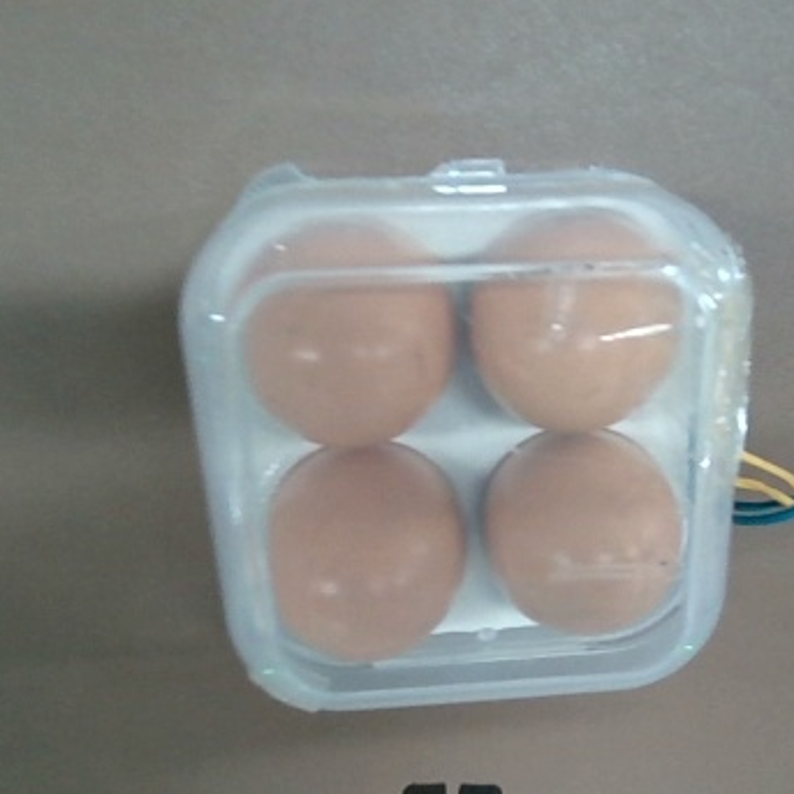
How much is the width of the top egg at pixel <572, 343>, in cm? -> 3.9
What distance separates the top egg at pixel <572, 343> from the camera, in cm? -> 16.4
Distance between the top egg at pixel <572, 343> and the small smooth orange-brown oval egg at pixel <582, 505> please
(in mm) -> 33
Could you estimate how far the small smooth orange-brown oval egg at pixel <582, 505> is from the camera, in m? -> 0.177
